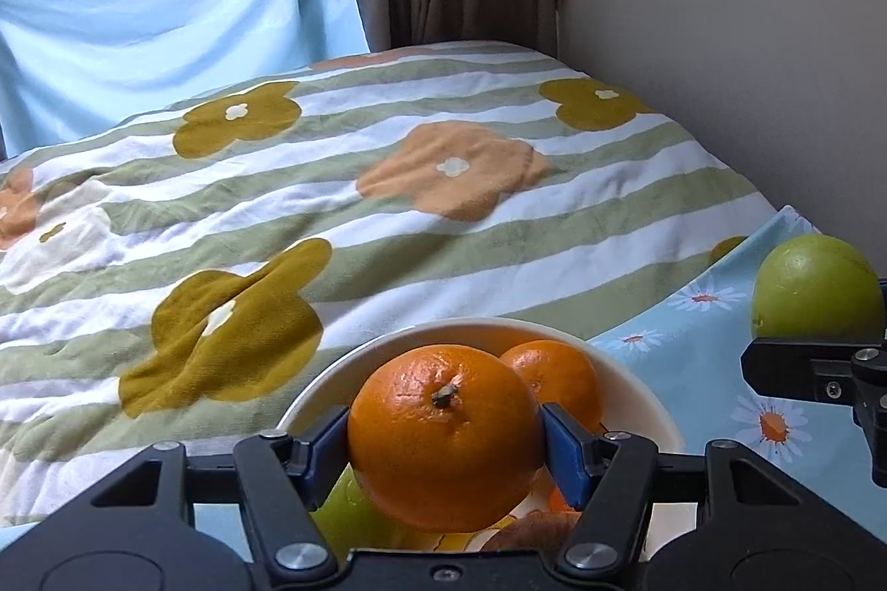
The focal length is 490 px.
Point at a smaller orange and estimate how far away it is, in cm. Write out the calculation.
Location: (556, 374)
Opposite edges: (510, 348), (601, 400)
Span in pixels = √((601 − 510)² + (400 − 348)²) = 105 px
Actual span ≈ 5.0 cm
Depth = focal length × actual span ÷ span in pixels = 490 × 5.0 ÷ 105 = 23.3 cm
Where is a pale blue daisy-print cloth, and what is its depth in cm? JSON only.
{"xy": [704, 334], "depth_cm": 29.0}
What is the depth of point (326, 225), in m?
0.634
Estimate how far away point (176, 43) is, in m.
1.035
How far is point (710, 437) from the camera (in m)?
0.242
